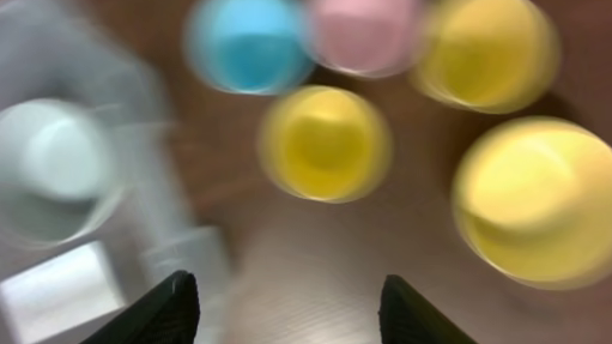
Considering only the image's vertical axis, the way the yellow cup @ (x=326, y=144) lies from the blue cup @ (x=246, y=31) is down.
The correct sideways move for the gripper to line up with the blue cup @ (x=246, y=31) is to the left.
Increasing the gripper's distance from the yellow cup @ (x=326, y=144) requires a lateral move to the left.
